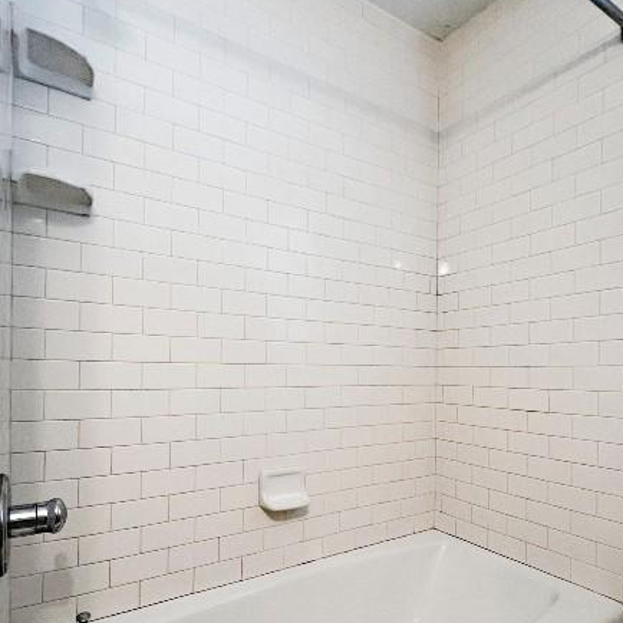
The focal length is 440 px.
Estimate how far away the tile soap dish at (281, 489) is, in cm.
160.4
